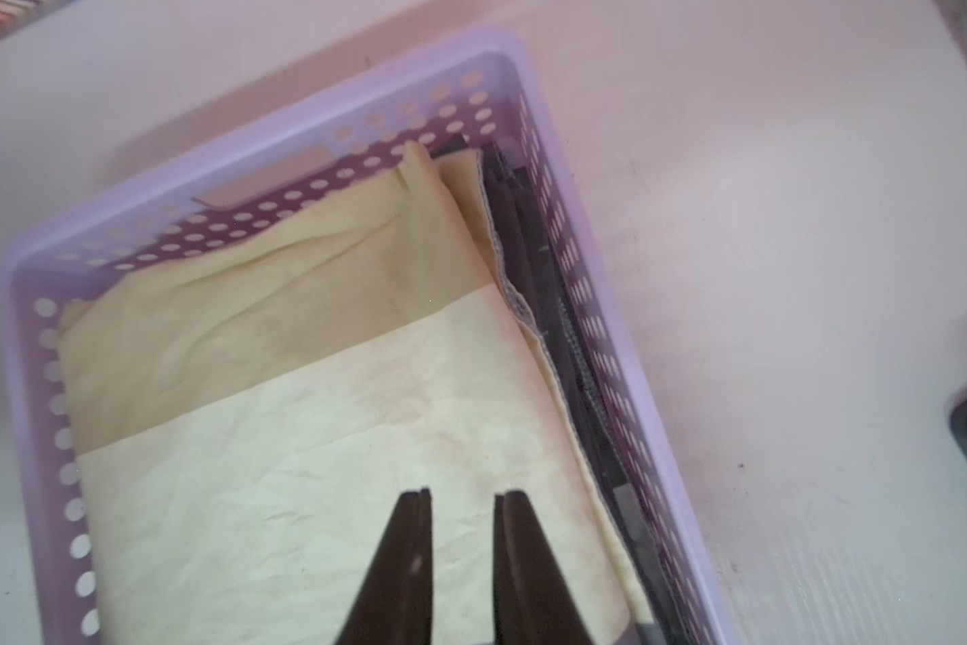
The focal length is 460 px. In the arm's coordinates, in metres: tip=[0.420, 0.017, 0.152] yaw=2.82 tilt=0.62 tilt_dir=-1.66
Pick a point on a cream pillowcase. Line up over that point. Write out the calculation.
Cream pillowcase: at (302, 522)
Spot straight below the gripper: (512, 437)
Gap right in the picture ≈ -0.080 m
Gap up in the picture ≈ -0.032 m
Picture right, in the arm's axes = (cos(yaw), sin(yaw)) = (cos(2.82), sin(2.82)) = (-0.949, 0.316)
Picture up, in the arm's axes = (-sin(yaw), cos(yaw)) = (-0.316, -0.949)
Move = gap right · picture right + gap up · picture up = -0.080 · (-0.949, 0.316) + (-0.032) · (-0.316, -0.949) = (0.086, 0.005) m
Target = tip + move = (0.420, 0.017) + (0.086, 0.005) = (0.506, 0.022) m
Distance to move = √(0.086² + 0.005²) = 0.086 m
Lined up already (within 0.02 m)? 0.086 ≥ 0.02, so no
